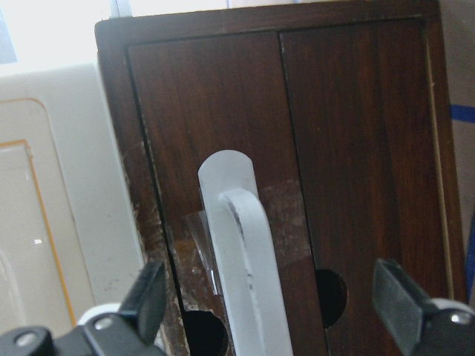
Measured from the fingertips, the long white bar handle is 0.019 m away.
